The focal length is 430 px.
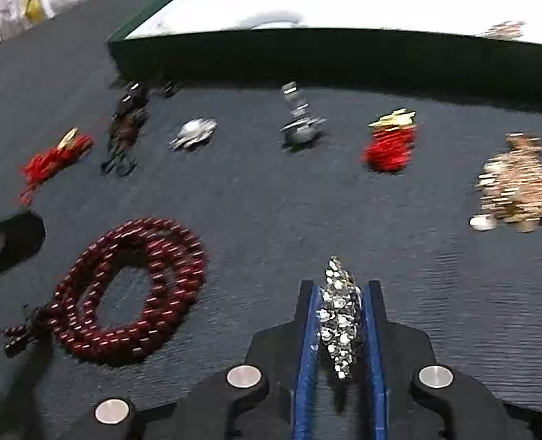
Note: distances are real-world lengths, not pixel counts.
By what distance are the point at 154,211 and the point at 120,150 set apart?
0.059 metres

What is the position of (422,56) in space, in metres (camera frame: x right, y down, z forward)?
(0.076, -0.084, 0.197)

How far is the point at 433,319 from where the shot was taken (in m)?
0.132

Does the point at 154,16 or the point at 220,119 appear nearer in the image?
the point at 220,119

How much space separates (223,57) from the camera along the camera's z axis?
25.1 cm

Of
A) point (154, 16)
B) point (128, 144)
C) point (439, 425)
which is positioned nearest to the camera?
point (439, 425)

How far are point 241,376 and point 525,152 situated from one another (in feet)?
0.511

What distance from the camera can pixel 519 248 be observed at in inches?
5.49

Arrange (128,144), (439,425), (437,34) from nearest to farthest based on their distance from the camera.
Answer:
(439,425) → (437,34) → (128,144)

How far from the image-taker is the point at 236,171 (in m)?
0.205

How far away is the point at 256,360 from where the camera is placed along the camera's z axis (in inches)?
3.61

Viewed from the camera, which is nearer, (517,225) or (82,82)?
(517,225)

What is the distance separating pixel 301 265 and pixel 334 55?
12.4cm

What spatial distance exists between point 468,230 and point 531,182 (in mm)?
36

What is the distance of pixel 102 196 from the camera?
218 mm

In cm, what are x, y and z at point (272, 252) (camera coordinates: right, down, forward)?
(0.0, 1.3, 16.8)

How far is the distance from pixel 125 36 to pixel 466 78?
0.251 meters

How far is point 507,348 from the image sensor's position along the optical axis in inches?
4.63

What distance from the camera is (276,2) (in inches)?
13.45

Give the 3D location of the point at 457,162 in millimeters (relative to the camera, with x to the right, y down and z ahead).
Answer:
(82, -25, 175)

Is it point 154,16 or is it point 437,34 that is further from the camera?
point 154,16

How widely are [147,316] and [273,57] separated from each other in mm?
163

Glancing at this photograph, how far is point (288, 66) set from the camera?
0.785 ft
